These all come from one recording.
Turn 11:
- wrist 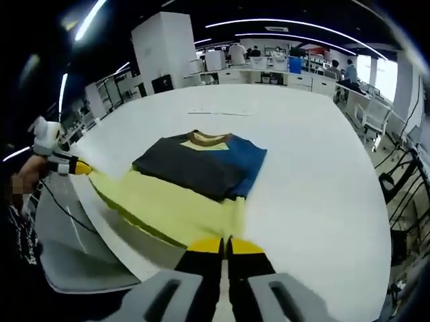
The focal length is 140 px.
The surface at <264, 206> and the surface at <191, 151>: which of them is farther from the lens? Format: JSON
{"estimate": "surface at <191, 151>"}

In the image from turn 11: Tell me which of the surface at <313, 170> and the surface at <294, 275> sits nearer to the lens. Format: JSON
{"estimate": "surface at <294, 275>"}

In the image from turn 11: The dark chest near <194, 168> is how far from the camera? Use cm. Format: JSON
{"estimate_cm": 31.9}

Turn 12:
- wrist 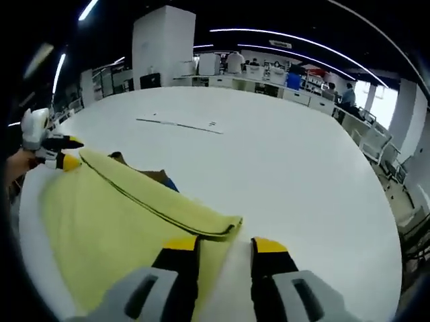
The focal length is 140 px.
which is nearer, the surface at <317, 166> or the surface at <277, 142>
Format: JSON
{"estimate": "surface at <317, 166>"}

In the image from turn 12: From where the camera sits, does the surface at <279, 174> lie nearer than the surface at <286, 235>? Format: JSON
{"estimate": false}

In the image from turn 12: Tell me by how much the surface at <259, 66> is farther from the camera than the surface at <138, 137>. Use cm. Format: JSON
{"estimate_cm": 128.6}

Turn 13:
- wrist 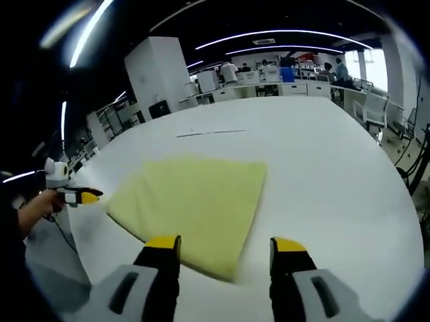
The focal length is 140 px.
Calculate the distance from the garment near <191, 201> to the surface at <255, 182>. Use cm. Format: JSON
{"estimate_cm": 11.7}

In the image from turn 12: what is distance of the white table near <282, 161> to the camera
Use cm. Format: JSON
{"estimate_cm": 22.7}

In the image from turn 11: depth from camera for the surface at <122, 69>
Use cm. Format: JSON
{"estimate_cm": 359.3}

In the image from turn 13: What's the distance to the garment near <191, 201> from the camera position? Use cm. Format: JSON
{"estimate_cm": 24.3}

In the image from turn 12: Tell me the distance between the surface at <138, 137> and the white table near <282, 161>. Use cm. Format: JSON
{"estimate_cm": 29.9}

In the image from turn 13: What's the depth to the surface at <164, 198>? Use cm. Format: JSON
{"estimate_cm": 26.6}

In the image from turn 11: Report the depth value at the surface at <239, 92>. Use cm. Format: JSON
{"estimate_cm": 74.8}

